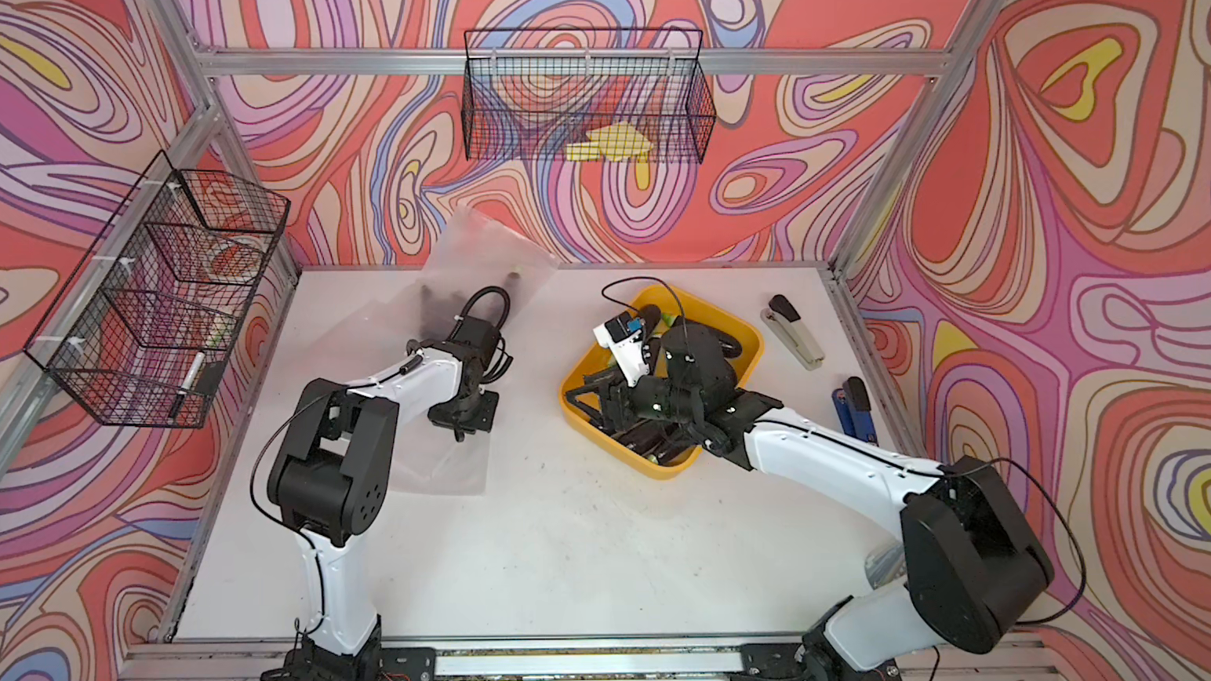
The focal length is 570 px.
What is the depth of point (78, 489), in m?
0.699
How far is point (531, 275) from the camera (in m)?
1.197
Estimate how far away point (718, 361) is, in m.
0.665
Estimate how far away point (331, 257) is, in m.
1.245
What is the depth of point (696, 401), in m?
0.668
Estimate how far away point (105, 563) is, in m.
0.735
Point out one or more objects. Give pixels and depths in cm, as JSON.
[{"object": "grey black stapler", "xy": [779, 317], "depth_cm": 109.7}]
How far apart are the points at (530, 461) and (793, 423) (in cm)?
46.6
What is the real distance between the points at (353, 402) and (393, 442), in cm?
5.7
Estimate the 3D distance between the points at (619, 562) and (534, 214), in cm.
67.1
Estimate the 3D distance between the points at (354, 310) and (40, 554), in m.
0.614
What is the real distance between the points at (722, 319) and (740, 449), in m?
0.476
